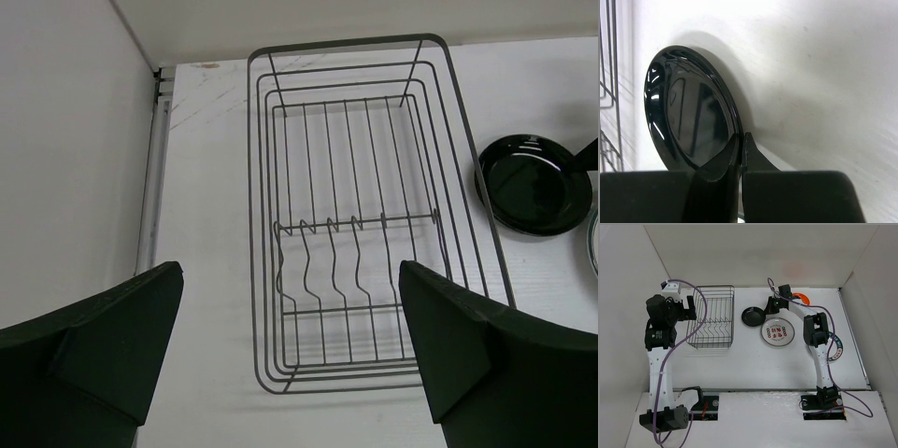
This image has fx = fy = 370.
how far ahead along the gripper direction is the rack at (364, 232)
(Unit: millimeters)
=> 221 mm
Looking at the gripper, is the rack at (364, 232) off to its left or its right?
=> right
